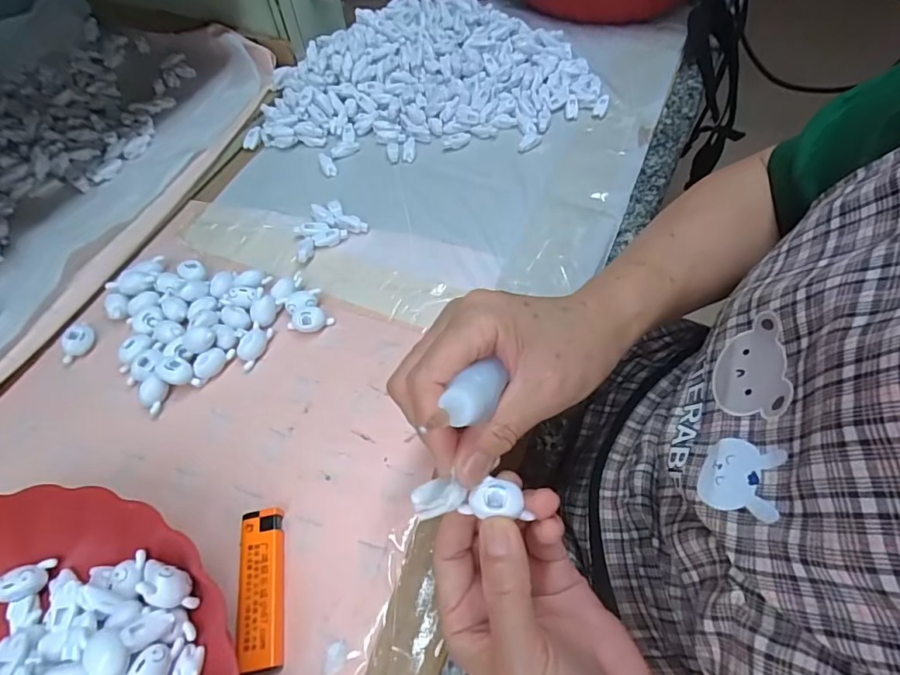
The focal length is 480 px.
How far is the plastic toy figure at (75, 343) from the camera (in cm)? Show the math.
Edge pixels: (75, 322), (75, 360)
True span ~ 2.8 cm
Span in pixels = 360 - 322 = 38 px
Depth = focal length * true span / span in pixels = 480 * 2.8 / 38 = 35.4 cm
